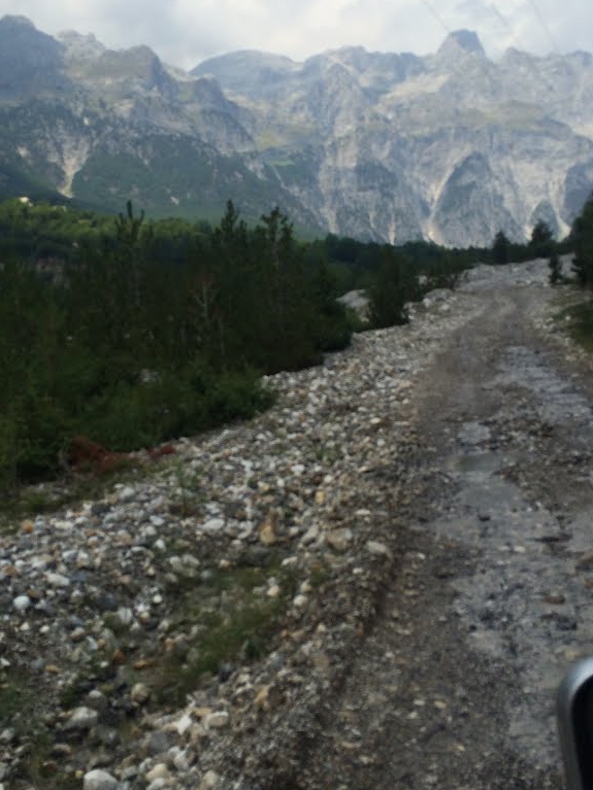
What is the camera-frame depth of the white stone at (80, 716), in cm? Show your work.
Edges: (67, 718), (97, 718)
True size across the line of sight ~ 28.5 cm
Size in pixels = 97 - 67 = 30 px
Focal length ~ 720 px
Depth = focal length * true size / size in pixels = 720 * 28.5 / 30 = 684.0 cm
